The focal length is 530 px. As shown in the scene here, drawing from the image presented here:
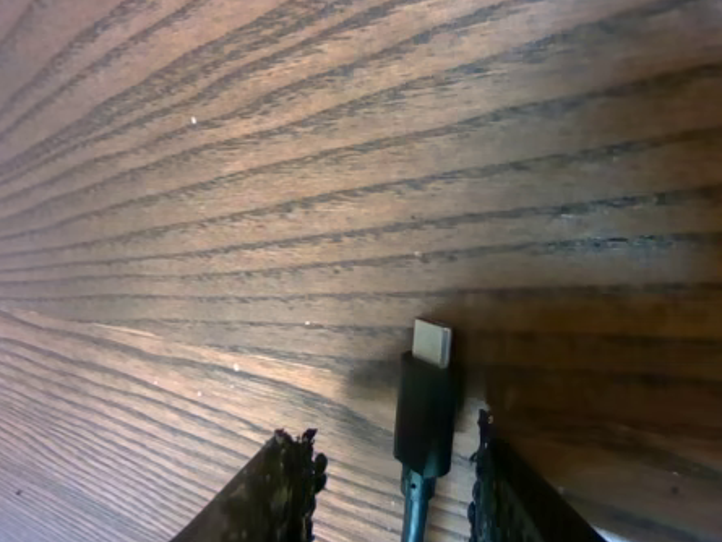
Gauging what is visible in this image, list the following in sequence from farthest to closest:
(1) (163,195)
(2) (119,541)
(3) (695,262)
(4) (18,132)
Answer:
(2) (119,541) → (4) (18,132) → (1) (163,195) → (3) (695,262)

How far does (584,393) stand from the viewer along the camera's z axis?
0.275 ft

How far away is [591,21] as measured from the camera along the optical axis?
7.0 centimetres

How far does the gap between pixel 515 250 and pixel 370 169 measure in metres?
0.03

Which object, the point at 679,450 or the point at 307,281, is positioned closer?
the point at 679,450

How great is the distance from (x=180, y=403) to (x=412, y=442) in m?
0.08

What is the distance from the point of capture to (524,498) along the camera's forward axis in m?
0.07

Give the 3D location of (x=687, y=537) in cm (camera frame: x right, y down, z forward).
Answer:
(5.3, 4.3, 8.1)

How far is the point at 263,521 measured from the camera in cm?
6.6

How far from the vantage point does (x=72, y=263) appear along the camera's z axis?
6.49 inches

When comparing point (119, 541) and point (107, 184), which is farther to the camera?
point (119, 541)

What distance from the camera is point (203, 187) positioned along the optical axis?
12.3cm

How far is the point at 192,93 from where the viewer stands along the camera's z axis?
0.385 feet

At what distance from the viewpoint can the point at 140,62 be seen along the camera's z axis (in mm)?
124

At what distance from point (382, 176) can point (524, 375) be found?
0.04 metres

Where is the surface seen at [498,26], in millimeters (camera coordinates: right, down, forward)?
(21, -37, 77)

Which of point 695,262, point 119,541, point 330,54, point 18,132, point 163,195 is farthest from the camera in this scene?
point 119,541

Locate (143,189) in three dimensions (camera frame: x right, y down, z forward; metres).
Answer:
(-0.054, -0.021, 0.136)

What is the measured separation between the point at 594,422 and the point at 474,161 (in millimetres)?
48

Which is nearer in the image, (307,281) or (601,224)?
(601,224)

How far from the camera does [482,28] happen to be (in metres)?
0.08

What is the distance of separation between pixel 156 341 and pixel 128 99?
0.06 metres
